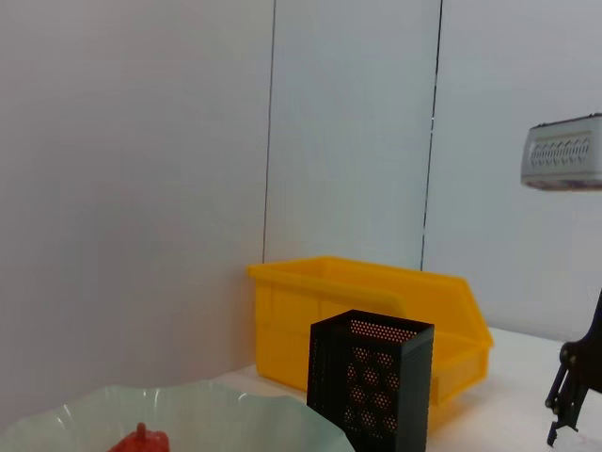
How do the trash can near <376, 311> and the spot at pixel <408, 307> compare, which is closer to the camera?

trash can near <376, 311>

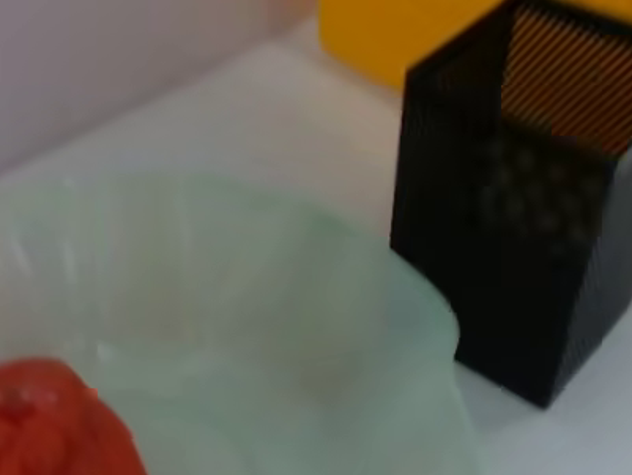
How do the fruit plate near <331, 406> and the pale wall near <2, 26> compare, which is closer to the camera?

fruit plate

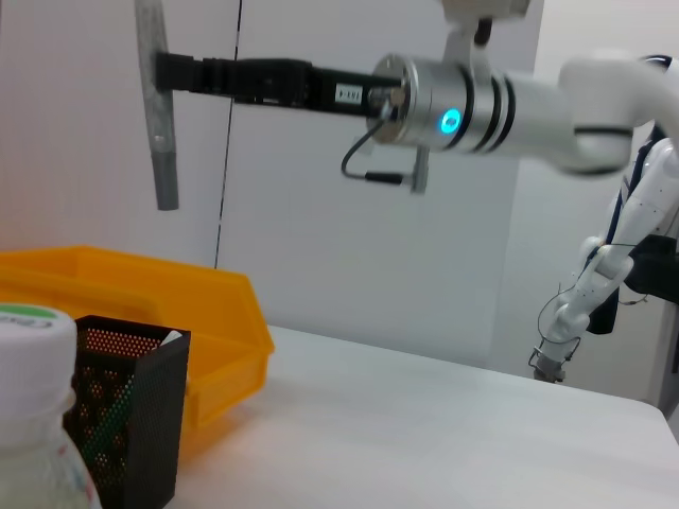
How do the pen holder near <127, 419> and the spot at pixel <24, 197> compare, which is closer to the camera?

pen holder near <127, 419>

